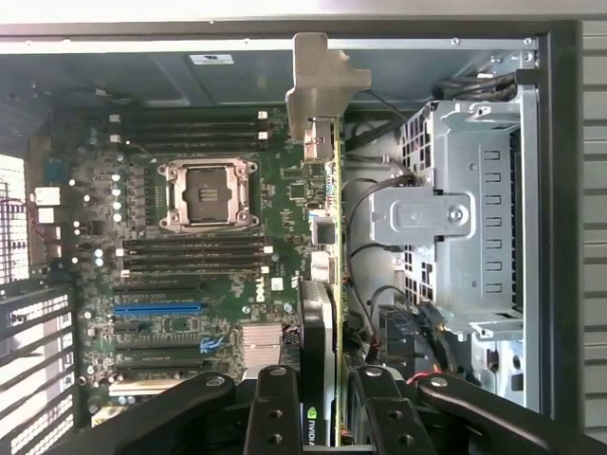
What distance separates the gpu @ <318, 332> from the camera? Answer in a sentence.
I'd say 12.9cm.
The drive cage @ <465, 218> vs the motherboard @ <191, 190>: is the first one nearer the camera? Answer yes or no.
yes
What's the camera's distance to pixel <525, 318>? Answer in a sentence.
Its depth is about 25.1cm.
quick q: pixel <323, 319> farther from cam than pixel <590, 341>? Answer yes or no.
no
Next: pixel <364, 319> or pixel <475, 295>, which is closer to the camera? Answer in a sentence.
I'd say pixel <475, 295>.
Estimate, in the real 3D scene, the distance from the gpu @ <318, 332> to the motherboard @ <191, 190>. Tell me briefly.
Around 29.3cm, point to point.
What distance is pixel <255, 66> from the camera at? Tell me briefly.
28.9cm or so.
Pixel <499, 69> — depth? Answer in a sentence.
It's 29.0cm away.
